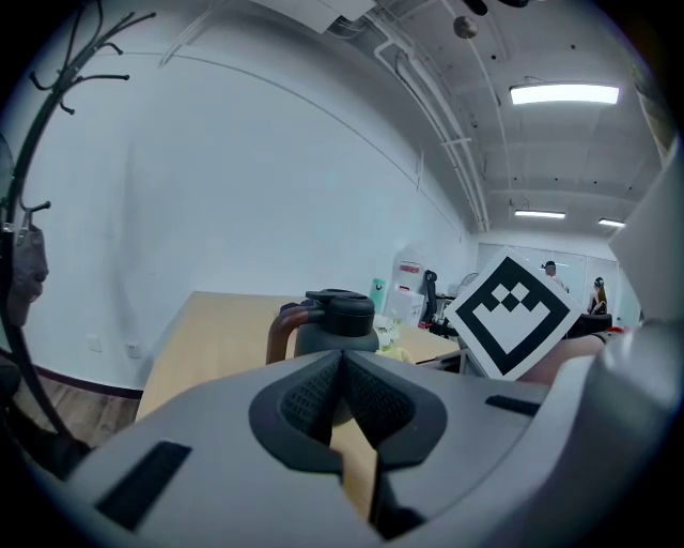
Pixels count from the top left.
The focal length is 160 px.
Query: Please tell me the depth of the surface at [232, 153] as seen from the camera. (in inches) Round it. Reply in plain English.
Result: The surface at [232, 153] has a depth from the camera of 27 inches.
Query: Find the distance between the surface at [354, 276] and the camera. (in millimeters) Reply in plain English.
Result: The surface at [354, 276] sits 1413 millimeters from the camera.
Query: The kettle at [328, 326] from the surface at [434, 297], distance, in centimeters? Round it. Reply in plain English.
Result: The estimated distance from the surface at [434, 297] to the kettle at [328, 326] is 260 centimeters.
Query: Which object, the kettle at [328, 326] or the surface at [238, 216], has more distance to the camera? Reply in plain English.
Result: Ranking the kettle at [328, 326] and the surface at [238, 216] by depth, the farther comes out as the surface at [238, 216].
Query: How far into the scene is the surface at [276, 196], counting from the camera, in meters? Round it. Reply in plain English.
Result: From the lens, the surface at [276, 196] is about 0.91 meters away.
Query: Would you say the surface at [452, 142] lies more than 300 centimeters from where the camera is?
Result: No
